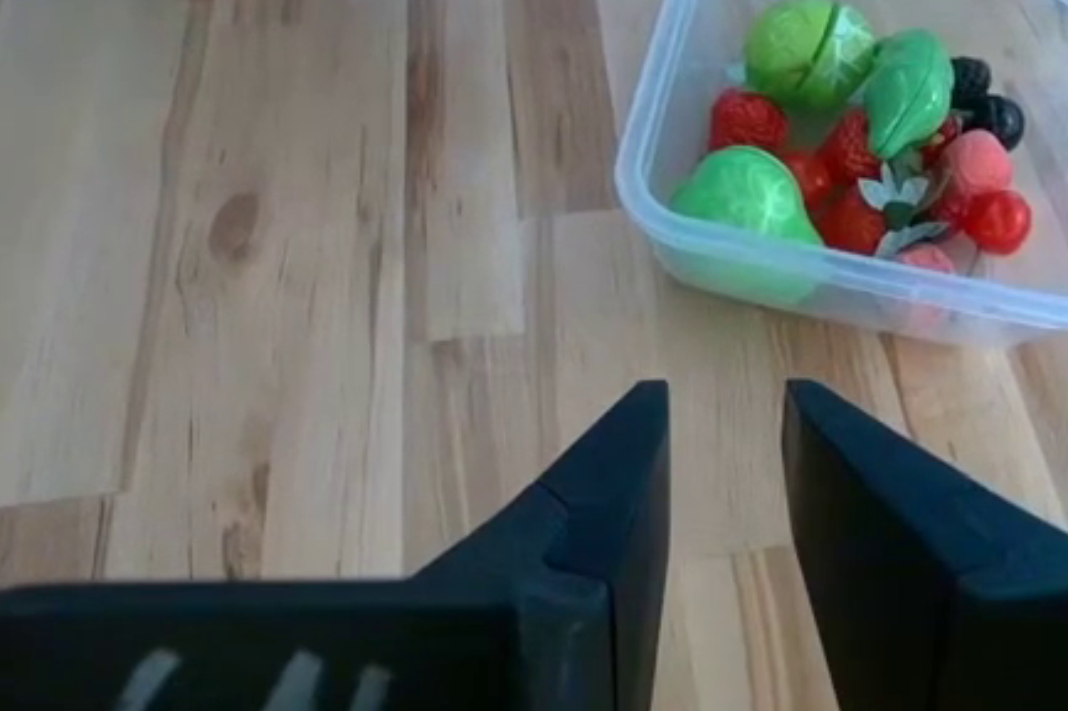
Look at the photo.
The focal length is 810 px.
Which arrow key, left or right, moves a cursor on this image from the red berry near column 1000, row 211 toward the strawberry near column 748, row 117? left
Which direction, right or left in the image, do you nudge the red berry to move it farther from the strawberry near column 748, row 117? right
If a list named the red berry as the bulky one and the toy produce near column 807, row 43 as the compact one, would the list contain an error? yes
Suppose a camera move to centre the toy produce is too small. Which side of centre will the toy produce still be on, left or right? right
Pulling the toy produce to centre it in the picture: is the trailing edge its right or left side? right
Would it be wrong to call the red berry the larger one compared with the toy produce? yes
